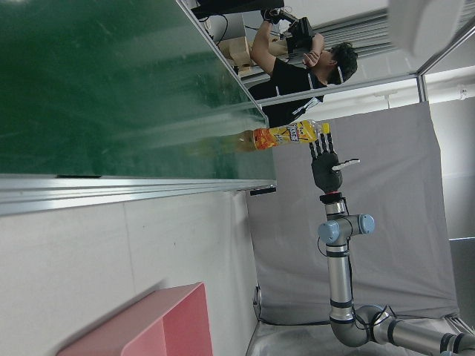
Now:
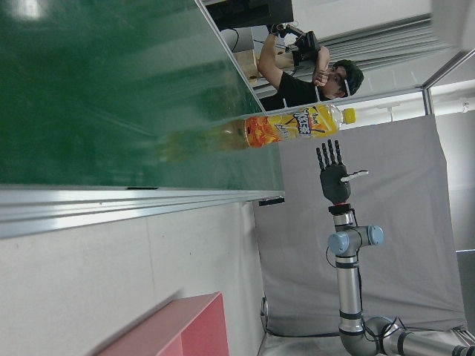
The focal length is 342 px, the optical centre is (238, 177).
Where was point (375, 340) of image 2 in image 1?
[365, 328]
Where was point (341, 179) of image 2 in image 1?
[333, 168]
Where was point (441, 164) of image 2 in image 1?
[434, 152]
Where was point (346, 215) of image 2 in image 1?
[338, 204]
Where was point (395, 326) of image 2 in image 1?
[386, 314]
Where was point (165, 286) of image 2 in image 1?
[146, 277]
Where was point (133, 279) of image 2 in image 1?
[110, 270]
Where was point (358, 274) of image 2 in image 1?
[348, 263]
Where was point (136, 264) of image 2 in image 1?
[113, 255]
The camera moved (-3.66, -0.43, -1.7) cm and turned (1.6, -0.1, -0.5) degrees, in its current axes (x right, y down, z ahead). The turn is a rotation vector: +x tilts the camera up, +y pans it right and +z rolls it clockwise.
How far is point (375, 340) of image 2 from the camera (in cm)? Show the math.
Same point in image 1: (365, 328)
Lens distortion: small
With the camera's turn undone = (365, 328) rotated by (-1.6, 0.1, 0.5) degrees = (366, 341)
Disparity in x = 366 − 375 = -9 px, too small to triangulate
Estimated depth ≈ 125.4 cm
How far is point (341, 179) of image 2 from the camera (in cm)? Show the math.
Same point in image 1: (333, 168)
Lens distortion: small
With the camera's turn undone = (333, 168) rotated by (-1.6, 0.1, 0.5) degrees = (334, 178)
Disparity in x = 334 − 341 = -7 px, too small to triangulate
Estimated depth ≈ 137.8 cm
